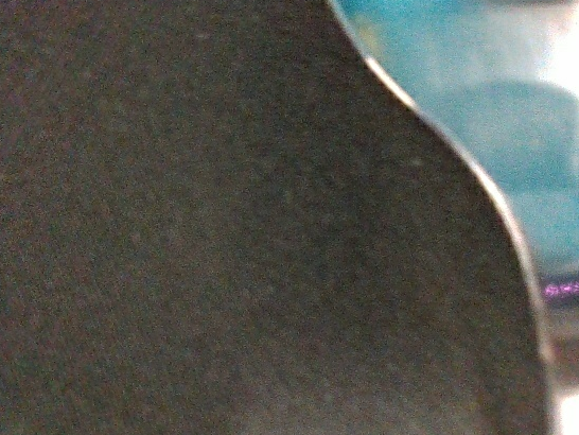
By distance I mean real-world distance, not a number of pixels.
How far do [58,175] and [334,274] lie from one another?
34 millimetres

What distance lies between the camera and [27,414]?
0.075 meters

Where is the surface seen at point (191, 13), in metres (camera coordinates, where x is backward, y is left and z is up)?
(-0.075, 0.011, 0.023)

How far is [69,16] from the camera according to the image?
0.076 meters

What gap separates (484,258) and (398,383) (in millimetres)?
17

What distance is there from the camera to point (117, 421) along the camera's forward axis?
75 mm

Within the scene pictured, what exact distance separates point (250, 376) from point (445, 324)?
23 millimetres

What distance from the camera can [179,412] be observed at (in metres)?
0.074

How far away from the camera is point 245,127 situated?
0.074m

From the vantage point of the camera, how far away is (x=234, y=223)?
7.4 centimetres

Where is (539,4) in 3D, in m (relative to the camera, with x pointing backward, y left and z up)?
(-0.072, -0.028, 0.024)

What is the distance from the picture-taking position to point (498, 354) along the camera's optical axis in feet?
0.237

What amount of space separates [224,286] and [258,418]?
0.051ft

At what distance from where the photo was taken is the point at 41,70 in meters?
0.076

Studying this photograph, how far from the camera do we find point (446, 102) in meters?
0.072

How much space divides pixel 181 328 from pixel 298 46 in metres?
0.035

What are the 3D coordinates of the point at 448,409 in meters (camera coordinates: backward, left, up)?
(-0.072, -0.018, -0.022)

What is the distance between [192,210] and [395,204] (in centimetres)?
2.3
